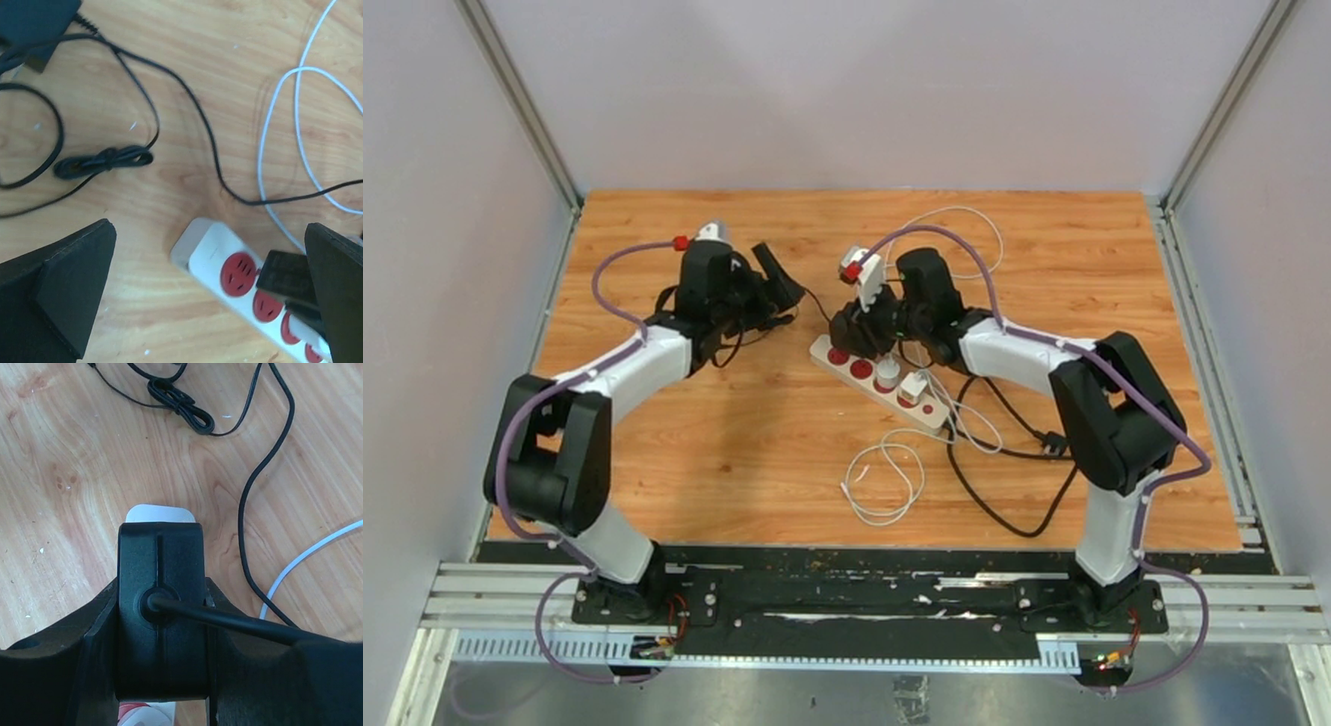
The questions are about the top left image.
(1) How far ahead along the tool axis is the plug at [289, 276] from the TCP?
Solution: 0.9 cm or so.
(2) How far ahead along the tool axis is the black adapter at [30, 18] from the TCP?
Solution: 10.3 cm or so.
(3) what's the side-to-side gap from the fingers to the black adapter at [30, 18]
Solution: My estimate is 10.3 cm to the left.
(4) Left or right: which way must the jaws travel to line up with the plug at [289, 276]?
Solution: Hmm, right.
